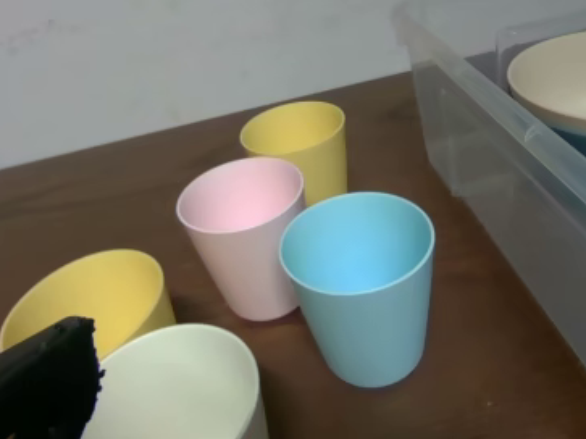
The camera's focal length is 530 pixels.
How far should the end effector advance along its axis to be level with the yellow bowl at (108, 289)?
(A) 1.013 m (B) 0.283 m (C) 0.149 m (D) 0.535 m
(C) 0.149 m
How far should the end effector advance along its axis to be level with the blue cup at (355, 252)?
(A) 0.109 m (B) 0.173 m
(B) 0.173 m
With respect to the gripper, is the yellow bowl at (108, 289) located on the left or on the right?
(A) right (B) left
(B) left
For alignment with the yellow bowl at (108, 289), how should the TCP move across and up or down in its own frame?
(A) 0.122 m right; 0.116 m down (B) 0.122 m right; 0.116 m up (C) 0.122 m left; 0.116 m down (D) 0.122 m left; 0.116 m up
(C) 0.122 m left; 0.116 m down
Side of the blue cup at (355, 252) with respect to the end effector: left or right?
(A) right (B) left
(A) right
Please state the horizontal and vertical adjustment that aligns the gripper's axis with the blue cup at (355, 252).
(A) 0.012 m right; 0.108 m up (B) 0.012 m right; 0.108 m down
(B) 0.012 m right; 0.108 m down
